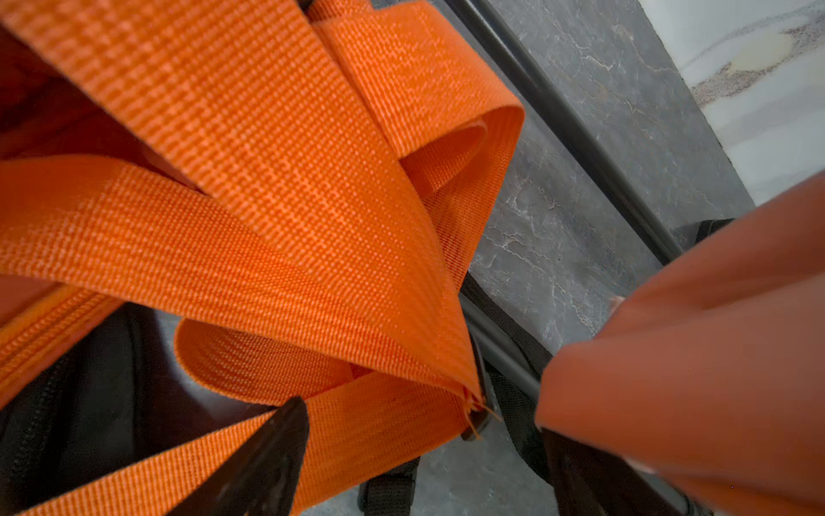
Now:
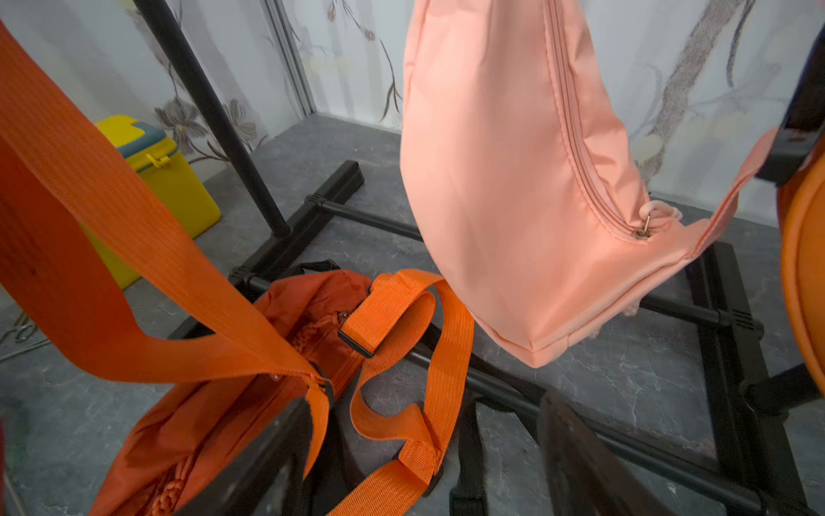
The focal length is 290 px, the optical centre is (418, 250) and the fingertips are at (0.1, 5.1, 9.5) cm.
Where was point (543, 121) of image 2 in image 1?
out of view
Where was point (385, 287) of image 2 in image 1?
[361, 40]
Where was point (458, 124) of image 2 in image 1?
out of view
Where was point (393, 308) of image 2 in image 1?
[383, 133]
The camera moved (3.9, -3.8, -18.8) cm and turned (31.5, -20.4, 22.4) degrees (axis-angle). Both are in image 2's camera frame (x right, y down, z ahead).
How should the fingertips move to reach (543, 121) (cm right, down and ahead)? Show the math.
Same point in image 1: out of view, so can't triangulate
Estimated depth ≈ 19.3 cm
Right of the camera ≈ 8.3 cm
Down from the camera ≈ -7.9 cm
Offset = (right, down, depth) - fingertips = (8.3, -7.9, 19.3) - (0.1, 5.1, 9.5) = (8.2, -13.0, 9.8) cm
Between the fingers? no
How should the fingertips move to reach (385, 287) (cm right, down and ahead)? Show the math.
Same point in image 1: (361, 40)
Lens distortion: small, but non-square pixels can throw off triangulation
Estimated depth ≈ 28.6 cm
Right of the camera ≈ -3.2 cm
Down from the camera ≈ 3.4 cm
Offset = (right, down, depth) - fingertips = (-3.2, 3.4, 28.6) - (0.1, 5.1, 9.5) = (-3.3, -1.7, 19.1) cm
Between the fingers? no
